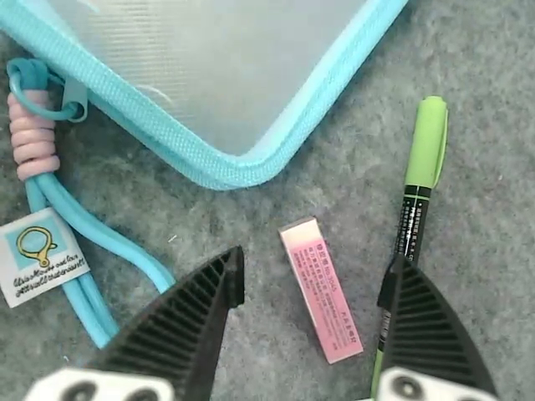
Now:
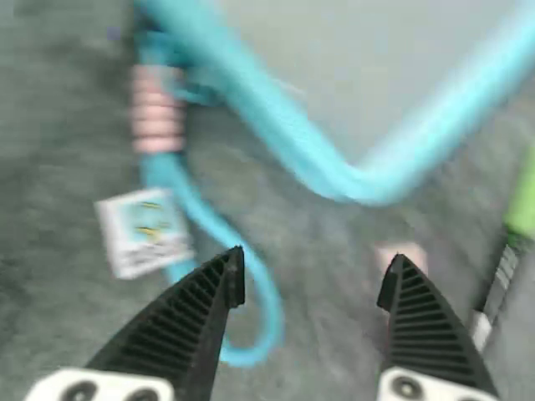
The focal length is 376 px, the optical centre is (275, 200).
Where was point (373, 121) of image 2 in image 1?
[249, 106]
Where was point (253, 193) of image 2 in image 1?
[142, 198]
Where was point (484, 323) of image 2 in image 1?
hidden
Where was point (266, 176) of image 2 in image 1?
[151, 179]
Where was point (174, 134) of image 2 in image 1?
[47, 156]
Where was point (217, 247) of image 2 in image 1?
[114, 259]
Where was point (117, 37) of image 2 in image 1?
out of view
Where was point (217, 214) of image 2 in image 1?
[107, 226]
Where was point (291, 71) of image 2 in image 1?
[157, 73]
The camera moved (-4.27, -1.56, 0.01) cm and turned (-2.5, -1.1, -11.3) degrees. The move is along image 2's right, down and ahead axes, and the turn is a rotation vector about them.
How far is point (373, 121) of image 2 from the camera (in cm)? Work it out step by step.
Match in image 1: (249, 106)
Lens distortion: small
Corrected for the turn = (249, 106) rotated by (2.5, 1.1, 11.3) degrees = (277, 86)
Shift in x = 277 - 373 = -96 px
Pixels from centre = 277 - 275 = 2 px
Depth = (focal length × move right - pixels from centre × move ahead) / shift = (376 × (-4.27) - 2 × 0.01) / (-96) = (-1605.52 - 0.02) / (-96) = -1605.54 / (-96) = 16.7 cm
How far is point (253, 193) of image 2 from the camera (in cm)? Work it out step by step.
Match in image 1: (142, 198)
Lens distortion: small
Corrected for the turn = (142, 198) rotated by (2.5, 1.1, 11.3) degrees = (154, 157)
Shift in x = 154 - 253 = -99 px
Pixels from centre = 154 - 275 = -121 px
Depth = (focal length × move right - pixels from centre × move ahead) / shift = (376 × (-4.27) - (-121) × 0.01) / (-99) = (-1605.52 - (-1.21)) / (-99) = -1604.31 / (-99) = 16.2 cm
